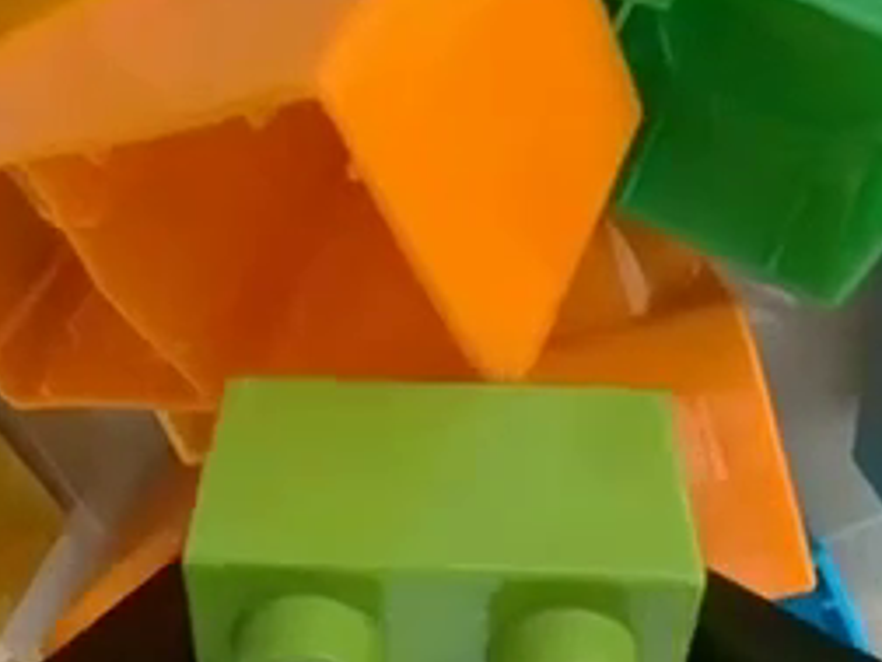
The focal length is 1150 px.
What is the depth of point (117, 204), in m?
0.096
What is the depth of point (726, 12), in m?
0.100
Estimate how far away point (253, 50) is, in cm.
7.7
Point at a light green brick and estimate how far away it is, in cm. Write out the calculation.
Location: (442, 537)
Edge pixels: (196, 632), (686, 642)
Size in pixels = √((686 − 196)² + (642 − 632)²) = 490 px
Physical size ≈ 3.3 cm
Depth = focal length × physical size ÷ size in pixels = 1150 × 3.3 ÷ 490 = 7.7 cm
